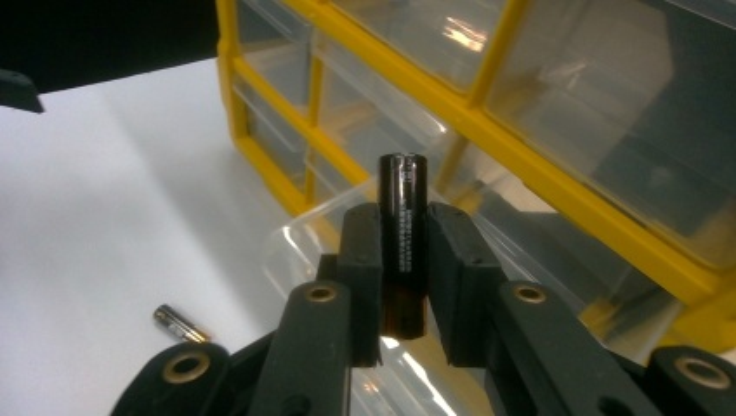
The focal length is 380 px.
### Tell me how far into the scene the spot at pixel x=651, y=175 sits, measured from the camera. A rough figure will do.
Approximately 14 centimeters.

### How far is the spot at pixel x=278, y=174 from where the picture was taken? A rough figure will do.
Depth: 39 centimeters.

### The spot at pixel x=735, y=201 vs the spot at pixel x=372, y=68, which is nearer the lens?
The spot at pixel x=735, y=201 is closest.

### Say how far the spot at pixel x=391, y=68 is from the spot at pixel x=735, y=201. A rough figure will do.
Just about 15 centimeters.

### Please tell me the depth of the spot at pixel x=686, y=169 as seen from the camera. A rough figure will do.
The spot at pixel x=686, y=169 sits about 13 centimeters away.

